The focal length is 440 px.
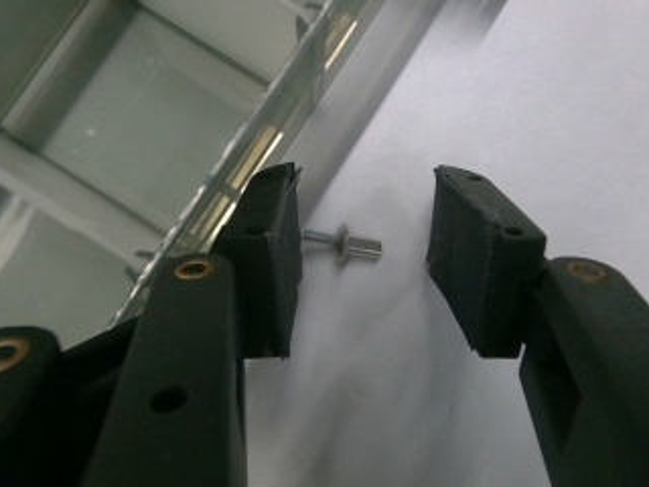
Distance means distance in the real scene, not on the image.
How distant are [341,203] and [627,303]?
6.6cm

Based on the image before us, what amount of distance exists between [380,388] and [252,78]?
0.279 ft

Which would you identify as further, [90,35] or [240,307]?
[90,35]

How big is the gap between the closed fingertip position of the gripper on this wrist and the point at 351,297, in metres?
0.018

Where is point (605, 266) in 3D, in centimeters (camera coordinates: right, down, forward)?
(4.6, 0.4, 7.0)

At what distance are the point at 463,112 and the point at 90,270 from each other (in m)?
0.103

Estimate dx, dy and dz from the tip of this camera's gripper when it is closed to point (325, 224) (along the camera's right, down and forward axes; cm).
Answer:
(-0.8, 0.0, 0.4)

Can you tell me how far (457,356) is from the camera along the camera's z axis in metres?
0.109

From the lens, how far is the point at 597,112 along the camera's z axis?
0.114 meters

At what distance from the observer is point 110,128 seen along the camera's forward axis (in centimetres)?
11.3

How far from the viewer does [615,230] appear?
112 millimetres

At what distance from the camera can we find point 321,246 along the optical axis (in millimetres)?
111

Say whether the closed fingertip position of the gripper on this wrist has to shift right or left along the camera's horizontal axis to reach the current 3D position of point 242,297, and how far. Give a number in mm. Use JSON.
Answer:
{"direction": "left", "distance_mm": 22}

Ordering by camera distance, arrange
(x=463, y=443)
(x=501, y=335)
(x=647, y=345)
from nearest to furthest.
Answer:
(x=647, y=345) < (x=501, y=335) < (x=463, y=443)

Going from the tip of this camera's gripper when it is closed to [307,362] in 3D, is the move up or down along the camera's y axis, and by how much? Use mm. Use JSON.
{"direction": "down", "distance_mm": 34}

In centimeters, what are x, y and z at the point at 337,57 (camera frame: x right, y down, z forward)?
(0.3, -4.8, 11.3)

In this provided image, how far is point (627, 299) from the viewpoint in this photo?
0.206 feet

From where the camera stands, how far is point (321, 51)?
0.082 metres

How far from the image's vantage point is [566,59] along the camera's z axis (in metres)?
0.115

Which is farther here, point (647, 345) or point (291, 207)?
point (291, 207)

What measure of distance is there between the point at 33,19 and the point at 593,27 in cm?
14.7

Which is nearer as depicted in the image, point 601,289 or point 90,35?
point 601,289

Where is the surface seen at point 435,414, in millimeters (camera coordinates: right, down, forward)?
(28, 43, 108)

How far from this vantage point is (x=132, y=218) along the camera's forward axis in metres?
0.112

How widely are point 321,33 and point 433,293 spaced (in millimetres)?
66

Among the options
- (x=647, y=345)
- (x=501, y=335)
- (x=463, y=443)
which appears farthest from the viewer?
(x=463, y=443)

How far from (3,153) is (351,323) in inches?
3.40
